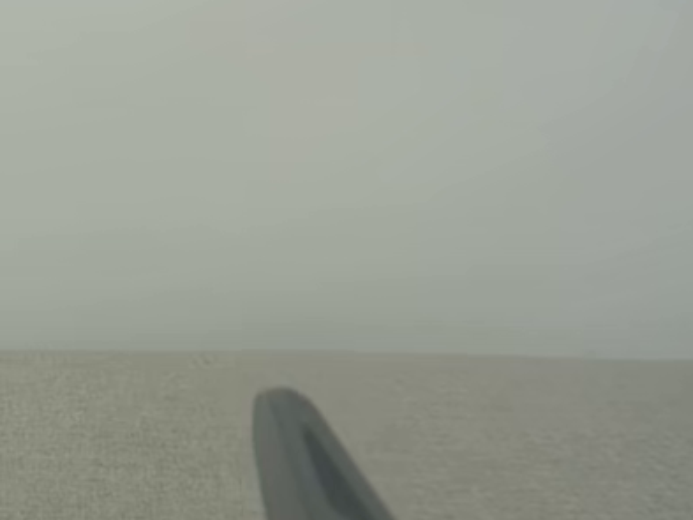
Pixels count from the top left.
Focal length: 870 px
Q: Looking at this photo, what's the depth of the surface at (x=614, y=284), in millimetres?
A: 708 millimeters.
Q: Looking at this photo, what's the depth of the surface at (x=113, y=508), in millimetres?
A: 309 millimeters.
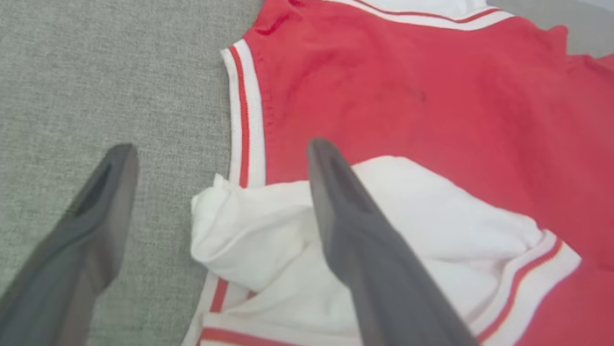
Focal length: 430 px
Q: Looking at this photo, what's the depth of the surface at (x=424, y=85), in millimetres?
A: 249 millimeters.
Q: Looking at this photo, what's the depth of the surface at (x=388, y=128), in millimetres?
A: 221 millimeters.
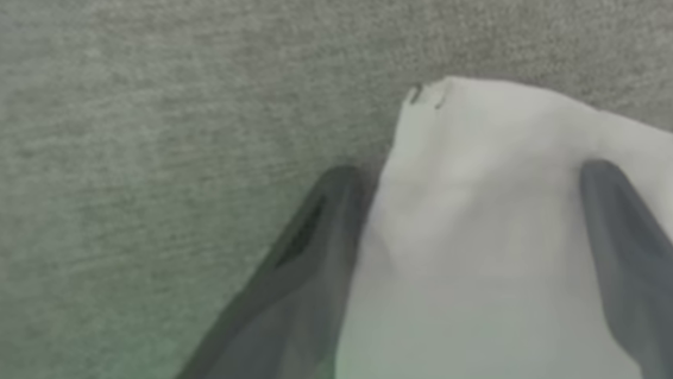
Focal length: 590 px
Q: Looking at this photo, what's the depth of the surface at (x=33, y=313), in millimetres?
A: 101 millimeters.
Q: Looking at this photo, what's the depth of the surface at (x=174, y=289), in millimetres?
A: 98 millimeters.
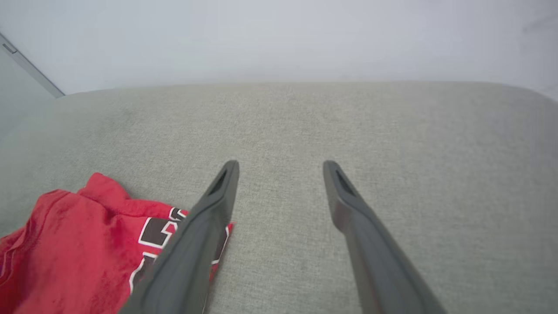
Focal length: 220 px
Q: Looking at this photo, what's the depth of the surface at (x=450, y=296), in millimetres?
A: 159 millimeters.
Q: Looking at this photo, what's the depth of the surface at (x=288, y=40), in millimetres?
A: 479 millimeters.
